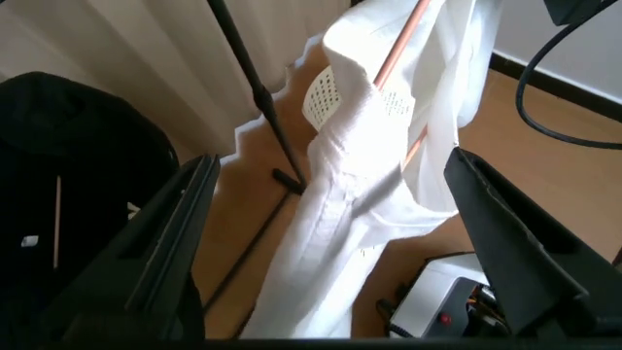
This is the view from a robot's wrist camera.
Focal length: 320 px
Query: What's farther from the viewpoint: the spot at (571, 183) or the spot at (162, 59)?
A: the spot at (162, 59)
B: the spot at (571, 183)
Result: B
Query: How far into the scene is the spot at (560, 97), counting from the camera?
A: 124cm
B: 60cm
C: 29cm
Result: A
Query: From the camera, how far is the spot at (534, 89)?
A: 72cm
B: 128cm
C: 41cm
D: 23cm
Result: B
